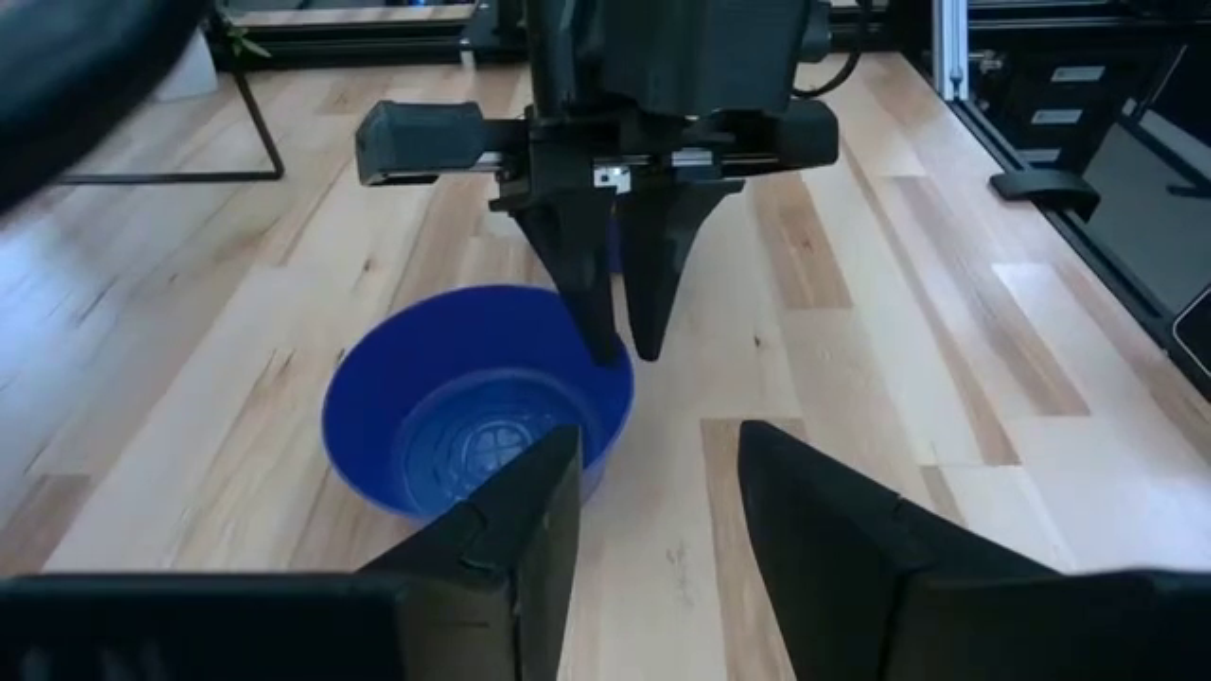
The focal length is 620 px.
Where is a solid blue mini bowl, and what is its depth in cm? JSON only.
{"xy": [468, 375], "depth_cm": 28.4}
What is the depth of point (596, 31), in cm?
18.7
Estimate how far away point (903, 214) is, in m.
0.392
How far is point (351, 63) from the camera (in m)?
0.605
